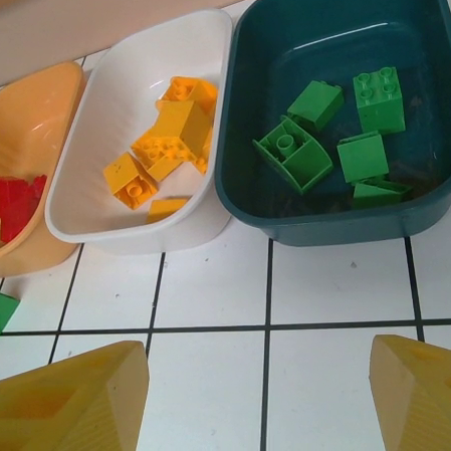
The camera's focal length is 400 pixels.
Which sideways direction, right or left, would not bring the gripper nearer to the green brick located at (379,94) as the camera sees it?
Answer: left
Ignoring the half of the frame that the part of the white tray located at (131,76) is in, which half remains to look at, left or right?
Answer: right
